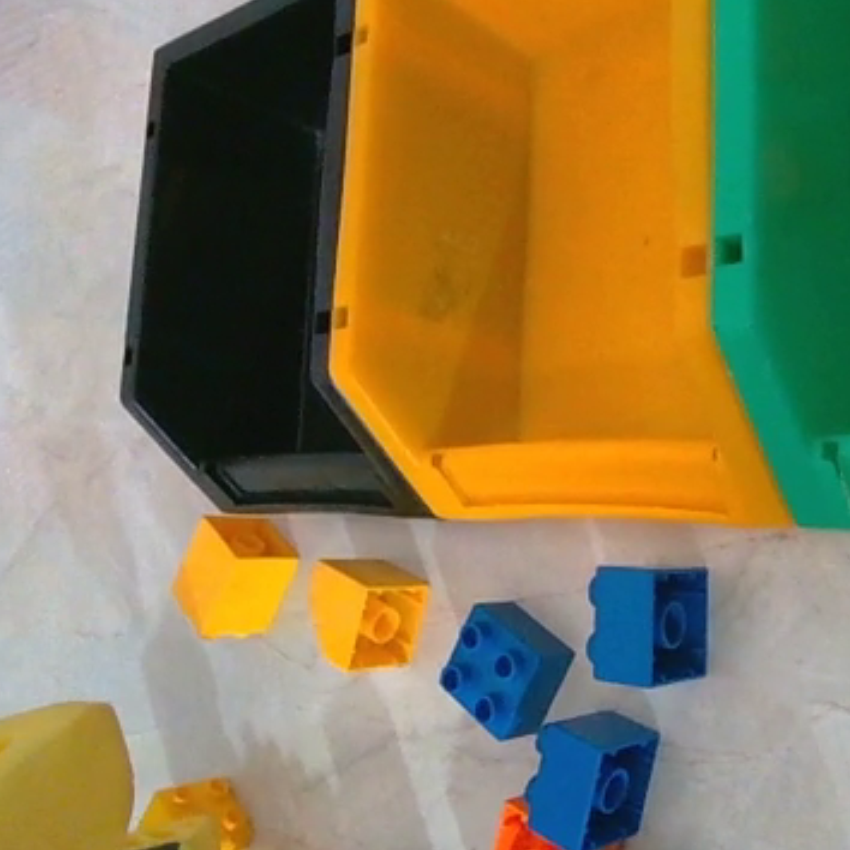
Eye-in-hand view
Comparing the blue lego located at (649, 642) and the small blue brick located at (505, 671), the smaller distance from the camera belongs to the blue lego.
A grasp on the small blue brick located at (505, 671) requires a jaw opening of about 35 millimetres.
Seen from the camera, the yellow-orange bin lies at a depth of 327 millimetres.
